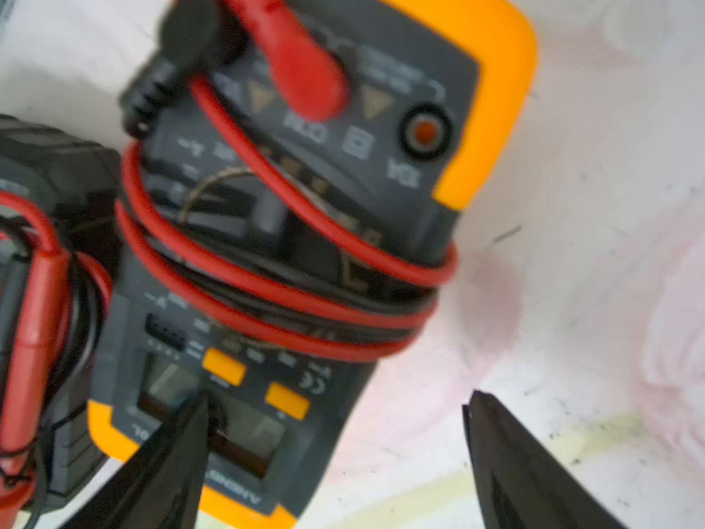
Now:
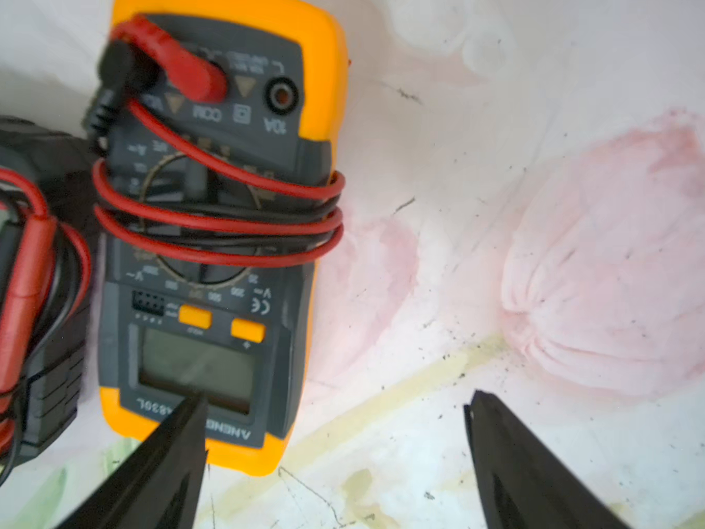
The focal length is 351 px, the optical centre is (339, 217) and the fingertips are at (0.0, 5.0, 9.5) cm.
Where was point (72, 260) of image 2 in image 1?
[92, 297]
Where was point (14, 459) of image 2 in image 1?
[40, 507]
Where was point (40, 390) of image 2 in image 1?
[66, 437]
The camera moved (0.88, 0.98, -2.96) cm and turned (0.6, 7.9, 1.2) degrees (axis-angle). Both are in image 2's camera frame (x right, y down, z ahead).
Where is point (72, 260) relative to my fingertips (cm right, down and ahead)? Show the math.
Same point in image 1: (92, 297)
Lens distortion: small
Corrected for the turn = (92, 297) rotated by (-0.6, -7.9, -1.2) degrees = (13, 317)
Disparity in x = 13 - 72 = -59 px
Pixels from centre = 13 - 339 = -326 px
Depth = (focal length * move right - pixels from centre * move ahead) / disparity = (351 * 0.88 - (-326) * (-2.96)) / (-59) = (308.88 - 964.96) / (-59) = -656.08 / (-59) = 11.1 cm
Right of the camera = (x - centre x) * depth / focal length = (72 - 339) * 11.1 / 351 = -8.4 cm
Down from the camera = (y - centre y) * depth / focal length = (260 - 217) * 11.1 / 351 = 1.4 cm
Offset = (right, down, depth) - fingertips = (-8.4, 1.4, 11.1) - (0.0, 5.0, 9.5) = (-8.4, -3.6, 1.6) cm
If I closed now, would that point be between the fingertips? no
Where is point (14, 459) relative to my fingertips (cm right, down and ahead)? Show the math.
Same point in image 1: (40, 507)
Lens distortion: small
Corrected for the turn = (40, 507) rotated by (-0.6, -7.9, -1.2) degrees = (-51, 564)
Disparity in y = 564 - 459 = 105 px
Pixels from centre = 564 - 217 = 347 px
Depth = (focal length * move down - pixels from centre * move ahead) / disparity = (351 * 0.98 - 347 * (-2.96)) / 105 = (343.98 - (-1027.12)) / 105 = 1371.1 / 105 = 13.1 cm
Right of the camera ≈ -12.2 cm
Down from the camera ≈ 8.5 cm
Offset = (right, down, depth) - fingertips = (-12.2, 8.5, 13.1) - (0.0, 5.0, 9.5) = (-12.2, 3.5, 3.6) cm
If I closed now, would that point be between the fingertips? no
